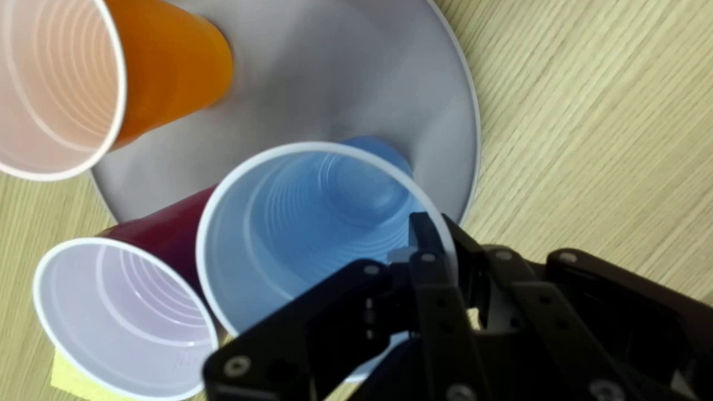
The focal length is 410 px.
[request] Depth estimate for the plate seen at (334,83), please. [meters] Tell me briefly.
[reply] Depth: 0.256m.
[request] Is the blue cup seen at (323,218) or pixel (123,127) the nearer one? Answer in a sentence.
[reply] Pixel (123,127) is closest.
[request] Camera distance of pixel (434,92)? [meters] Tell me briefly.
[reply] Approximately 0.247m.
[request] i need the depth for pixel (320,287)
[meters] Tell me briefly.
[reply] Roughly 0.113m.
